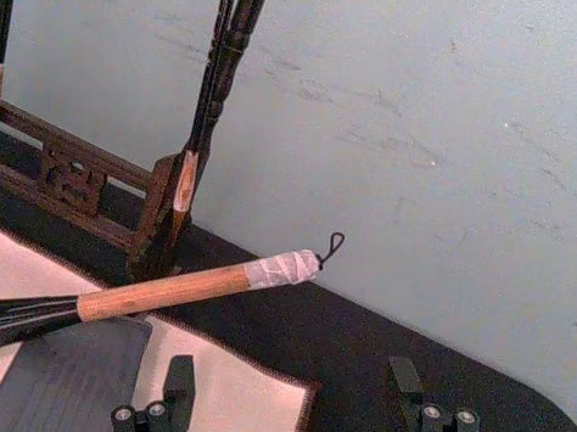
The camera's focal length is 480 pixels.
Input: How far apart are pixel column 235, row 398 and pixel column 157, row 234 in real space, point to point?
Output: approx. 117 millimeters
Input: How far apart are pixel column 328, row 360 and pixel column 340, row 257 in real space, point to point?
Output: approx. 116 millimeters
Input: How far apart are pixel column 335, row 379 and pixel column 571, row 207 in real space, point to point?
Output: approx. 240 millimeters
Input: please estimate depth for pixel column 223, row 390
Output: approx. 308 millimeters
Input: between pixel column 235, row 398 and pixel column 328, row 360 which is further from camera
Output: pixel column 328, row 360
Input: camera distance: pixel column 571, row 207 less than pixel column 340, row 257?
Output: yes
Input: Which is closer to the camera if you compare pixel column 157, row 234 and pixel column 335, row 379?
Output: pixel column 157, row 234
